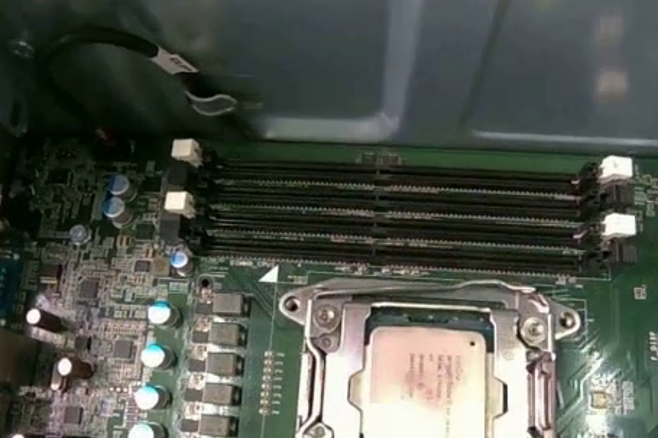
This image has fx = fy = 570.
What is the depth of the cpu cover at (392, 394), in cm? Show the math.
Real span: about 8.3 cm
Edge pixels: (299, 389), (556, 403)
Span in pixels = sqrt((556 - 299)^2 + (403 - 389)^2) = 257 px
Depth = focal length * real span / span in pixels = 570 * 8.3 / 257 = 18.4 cm
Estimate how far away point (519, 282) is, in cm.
19.8
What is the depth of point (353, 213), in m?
0.208
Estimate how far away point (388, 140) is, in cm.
21.4
